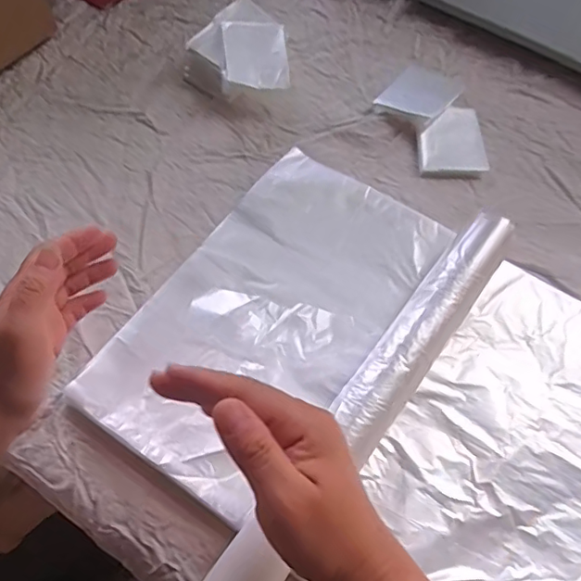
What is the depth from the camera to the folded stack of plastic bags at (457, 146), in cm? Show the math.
Edges: (417, 140), (483, 141)
True size across the view ≈ 6.5 cm
Size in pixels = √((483 − 417)² + (141 − 140)²) = 66 px
Focal length ≈ 550 px
Distance from the camera = focal length × true size ÷ size in pixels = 550 × 6.5 ÷ 66 = 54.2 cm
